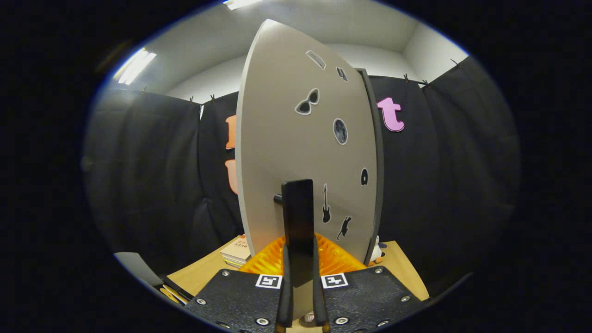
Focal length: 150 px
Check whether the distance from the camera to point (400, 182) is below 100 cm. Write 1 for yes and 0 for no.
1
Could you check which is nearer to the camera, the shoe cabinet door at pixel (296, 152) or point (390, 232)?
The shoe cabinet door at pixel (296, 152)
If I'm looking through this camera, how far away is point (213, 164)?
84.6 cm
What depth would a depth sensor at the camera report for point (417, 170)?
59.0 cm
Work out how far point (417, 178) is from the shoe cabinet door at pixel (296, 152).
75.6 cm
